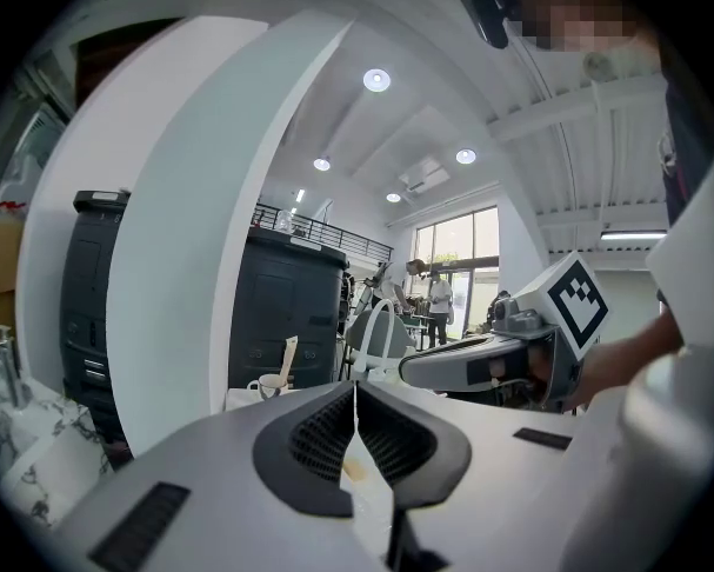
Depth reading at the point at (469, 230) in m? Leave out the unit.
5.15

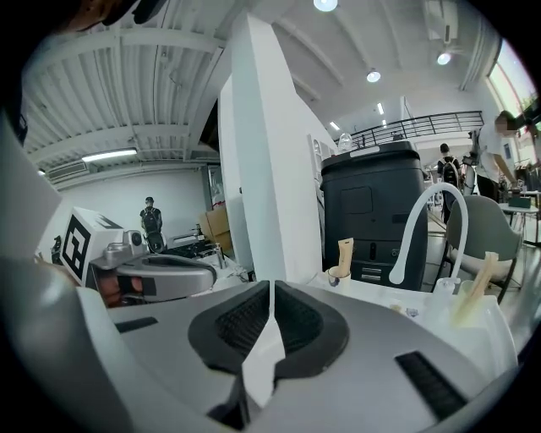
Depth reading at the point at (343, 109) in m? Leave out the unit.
4.04

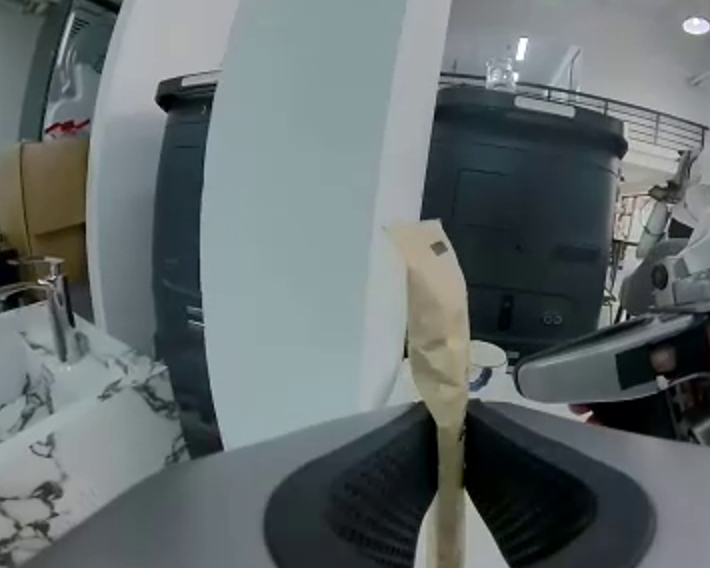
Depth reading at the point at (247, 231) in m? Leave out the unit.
0.33

